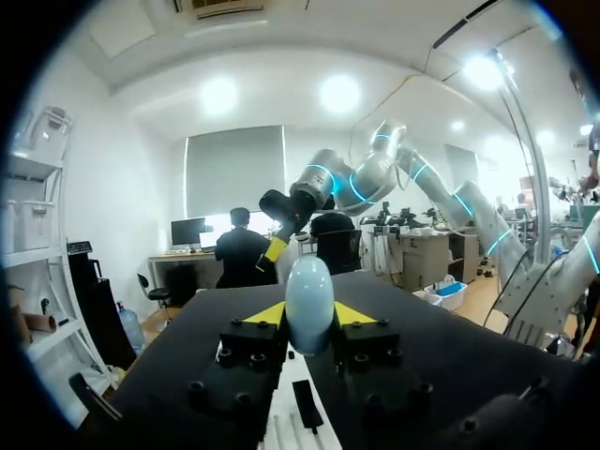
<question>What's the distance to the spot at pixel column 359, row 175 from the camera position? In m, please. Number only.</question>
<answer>0.44</answer>
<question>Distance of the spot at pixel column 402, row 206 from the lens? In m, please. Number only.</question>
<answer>3.07</answer>
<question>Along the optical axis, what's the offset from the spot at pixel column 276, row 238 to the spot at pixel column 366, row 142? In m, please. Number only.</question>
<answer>2.65</answer>
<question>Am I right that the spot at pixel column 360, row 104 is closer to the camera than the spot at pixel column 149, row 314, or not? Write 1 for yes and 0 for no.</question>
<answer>0</answer>
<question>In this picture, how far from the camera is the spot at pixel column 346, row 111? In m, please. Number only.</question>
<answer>2.37</answer>
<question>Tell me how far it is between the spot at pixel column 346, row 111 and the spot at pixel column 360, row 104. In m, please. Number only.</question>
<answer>0.25</answer>
